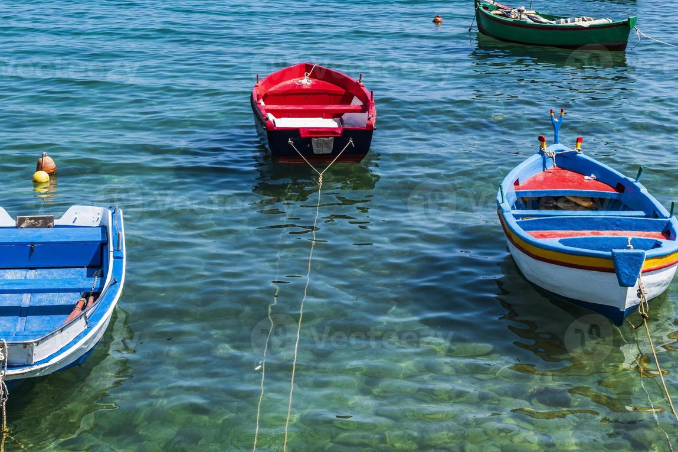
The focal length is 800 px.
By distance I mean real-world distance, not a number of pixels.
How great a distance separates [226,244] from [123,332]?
141 inches

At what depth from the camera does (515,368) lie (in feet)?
40.3

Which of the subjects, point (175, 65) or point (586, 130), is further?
point (175, 65)

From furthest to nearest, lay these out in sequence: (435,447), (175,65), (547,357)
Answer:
(175,65) → (547,357) → (435,447)

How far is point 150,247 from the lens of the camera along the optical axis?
15823 mm

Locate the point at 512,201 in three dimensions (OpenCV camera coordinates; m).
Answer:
(3.24, -0.46, 15.12)

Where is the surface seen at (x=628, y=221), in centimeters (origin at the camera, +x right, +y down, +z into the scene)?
(488, -7, 1368)

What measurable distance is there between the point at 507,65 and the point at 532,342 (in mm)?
19432

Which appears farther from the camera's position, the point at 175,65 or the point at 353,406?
the point at 175,65

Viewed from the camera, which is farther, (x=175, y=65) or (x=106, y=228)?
(x=175, y=65)

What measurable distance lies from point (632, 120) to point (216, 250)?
1391cm

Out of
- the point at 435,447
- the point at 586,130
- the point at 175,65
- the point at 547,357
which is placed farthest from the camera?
the point at 175,65

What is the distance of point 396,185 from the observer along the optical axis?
19.1 metres

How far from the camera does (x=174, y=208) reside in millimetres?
17620

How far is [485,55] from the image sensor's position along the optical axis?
32.0 metres

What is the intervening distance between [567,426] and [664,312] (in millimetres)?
3874

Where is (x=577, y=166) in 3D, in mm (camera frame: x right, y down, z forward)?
(4944, -1223, 16768)

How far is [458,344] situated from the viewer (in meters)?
12.9

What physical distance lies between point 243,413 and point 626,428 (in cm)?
526

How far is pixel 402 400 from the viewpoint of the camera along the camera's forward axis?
11559 mm

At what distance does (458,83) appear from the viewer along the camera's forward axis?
27.7 m

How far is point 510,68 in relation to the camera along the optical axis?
98.0ft

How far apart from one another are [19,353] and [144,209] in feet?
25.3
